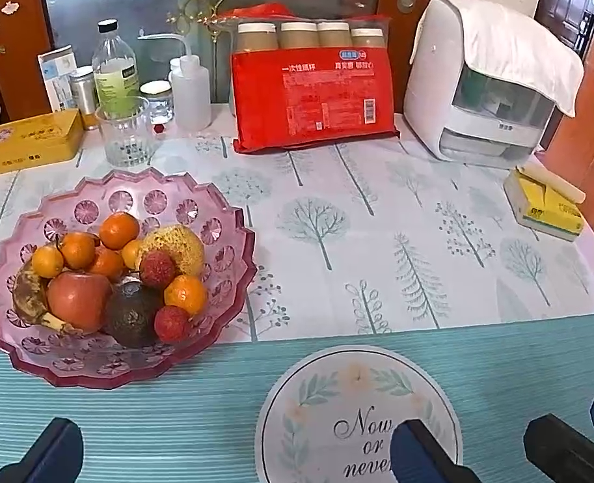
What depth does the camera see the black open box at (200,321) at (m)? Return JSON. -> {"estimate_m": null}
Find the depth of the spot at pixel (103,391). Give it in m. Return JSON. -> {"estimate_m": 0.323}
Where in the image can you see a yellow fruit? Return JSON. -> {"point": [178, 247]}
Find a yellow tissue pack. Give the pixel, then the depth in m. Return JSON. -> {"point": [548, 204], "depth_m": 0.573}
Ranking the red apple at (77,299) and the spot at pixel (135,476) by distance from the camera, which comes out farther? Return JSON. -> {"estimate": "red apple at (77,299)"}
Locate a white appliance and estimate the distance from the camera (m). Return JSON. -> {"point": [482, 88], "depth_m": 0.580}
